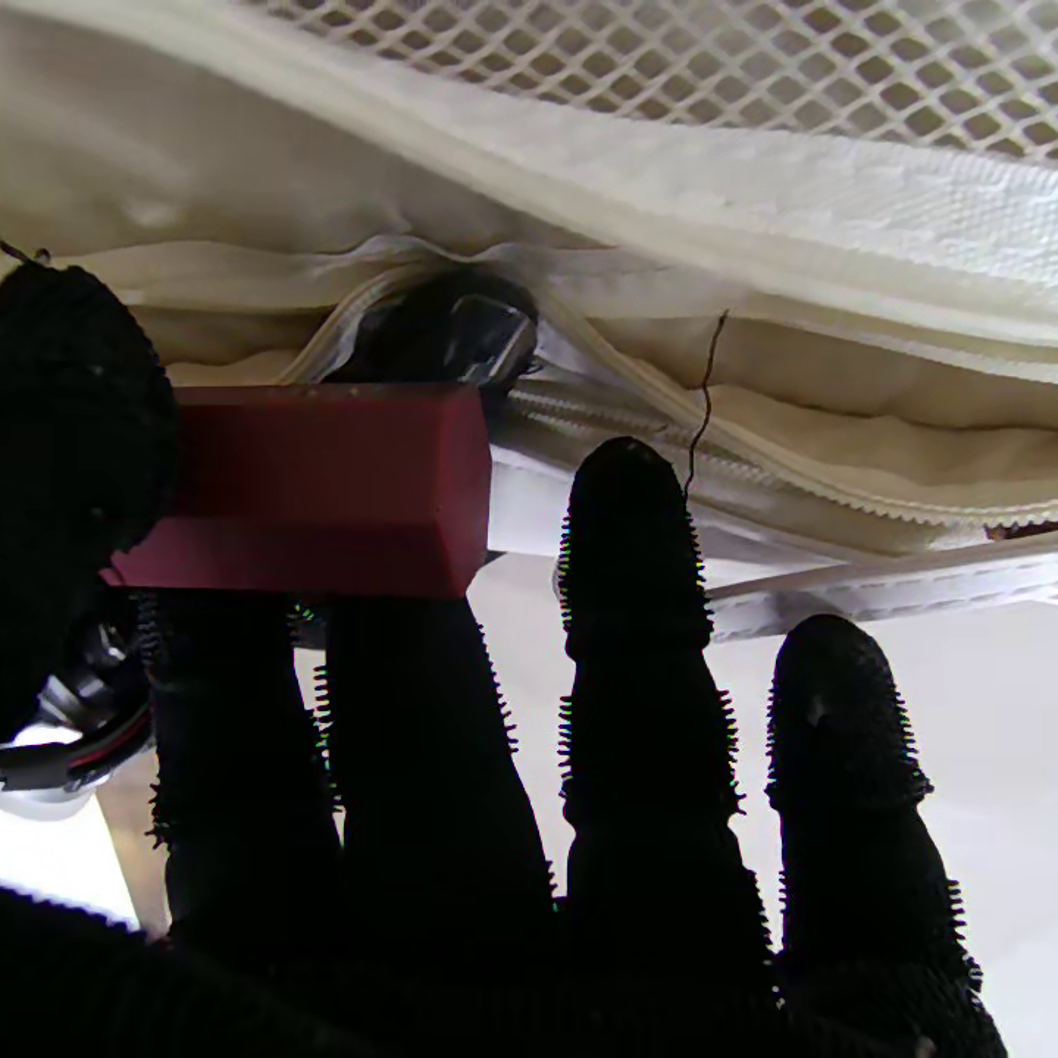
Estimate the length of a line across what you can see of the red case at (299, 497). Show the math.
Actual size ≈ 2.7 cm
Edge pixels: (297, 591), (303, 387)
Apparent size = √((303 − 297)² + (591 − 387)²) = 204 px
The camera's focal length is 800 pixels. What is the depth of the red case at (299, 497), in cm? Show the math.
Depth = focal length × actual size / apparent size = 800 × 2.7 / 204 = 10.6 cm
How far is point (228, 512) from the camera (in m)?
0.10
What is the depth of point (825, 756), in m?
0.11
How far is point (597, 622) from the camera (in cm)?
11.2
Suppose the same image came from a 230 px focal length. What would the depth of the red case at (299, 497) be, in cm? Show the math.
Depth = focal length × actual size / apparent size = 230 × 2.7 / 204 = 3.0 cm
